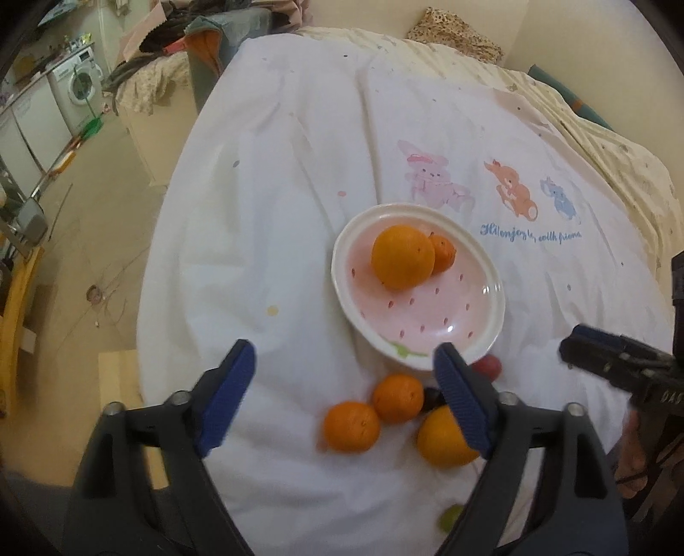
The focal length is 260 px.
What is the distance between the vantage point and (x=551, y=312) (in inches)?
10.91

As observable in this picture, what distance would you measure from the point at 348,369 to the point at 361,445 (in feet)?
0.22

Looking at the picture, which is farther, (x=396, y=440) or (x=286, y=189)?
(x=286, y=189)

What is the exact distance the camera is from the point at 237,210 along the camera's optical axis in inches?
9.83

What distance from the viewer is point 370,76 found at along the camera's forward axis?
471mm

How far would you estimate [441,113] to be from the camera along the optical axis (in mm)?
473

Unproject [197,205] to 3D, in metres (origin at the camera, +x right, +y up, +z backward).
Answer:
(-0.165, 0.078, -0.258)

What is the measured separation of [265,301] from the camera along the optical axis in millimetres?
221

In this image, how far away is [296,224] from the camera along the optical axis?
27.5 centimetres

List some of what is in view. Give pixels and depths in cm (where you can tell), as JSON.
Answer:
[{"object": "white bedsheet", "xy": [299, 179], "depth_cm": 30.9}, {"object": "pink strawberry-print plate", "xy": [427, 316], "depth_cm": 26.3}, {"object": "smaller tangerine", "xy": [444, 252], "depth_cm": 26.8}, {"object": "floor", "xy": [85, 239]}]

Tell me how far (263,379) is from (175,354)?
90mm

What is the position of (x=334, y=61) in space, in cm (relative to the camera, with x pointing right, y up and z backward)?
(-2.4, 53.1, -49.9)

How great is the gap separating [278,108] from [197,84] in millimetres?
172

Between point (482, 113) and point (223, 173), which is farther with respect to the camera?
point (482, 113)

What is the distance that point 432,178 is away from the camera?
36.5 cm

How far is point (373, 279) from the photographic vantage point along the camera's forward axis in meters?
0.27

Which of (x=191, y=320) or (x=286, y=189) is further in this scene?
(x=286, y=189)

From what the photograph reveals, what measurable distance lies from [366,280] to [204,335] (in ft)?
0.53
